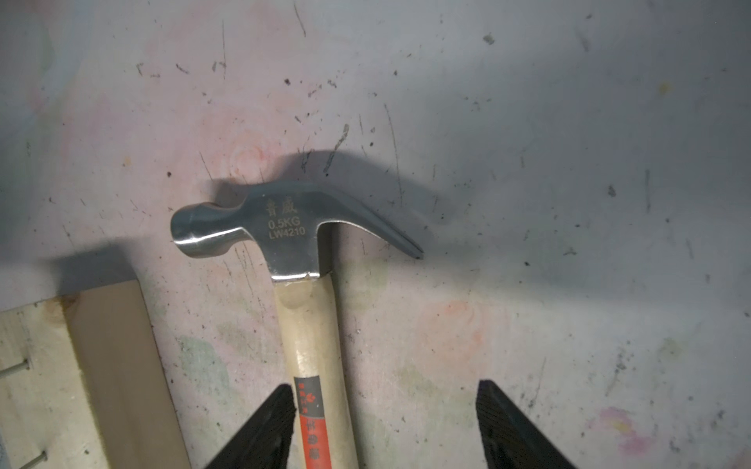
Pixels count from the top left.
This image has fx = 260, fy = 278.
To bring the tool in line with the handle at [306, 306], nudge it left.
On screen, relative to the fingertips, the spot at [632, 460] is lower.
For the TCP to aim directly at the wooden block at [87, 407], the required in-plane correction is 16.4 cm to the left and 5.4 cm down.
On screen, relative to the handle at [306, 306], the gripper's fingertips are lower.
